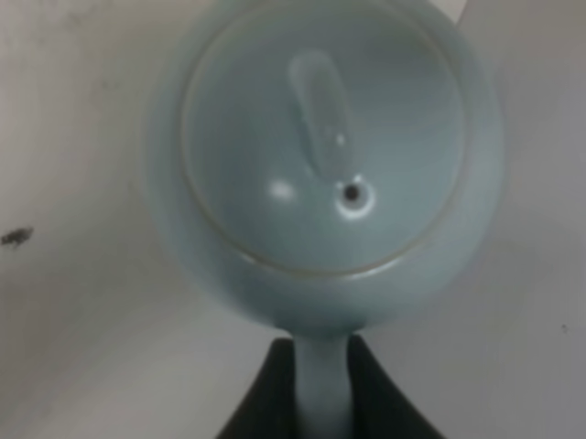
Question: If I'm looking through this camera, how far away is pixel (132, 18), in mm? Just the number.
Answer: 178

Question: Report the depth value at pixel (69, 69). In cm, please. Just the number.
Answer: 17.3

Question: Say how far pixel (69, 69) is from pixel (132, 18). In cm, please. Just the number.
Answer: 2.5

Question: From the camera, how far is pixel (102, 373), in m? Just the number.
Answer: 0.253

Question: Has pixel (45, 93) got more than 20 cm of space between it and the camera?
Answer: no

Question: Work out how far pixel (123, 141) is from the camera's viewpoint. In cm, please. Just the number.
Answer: 19.7

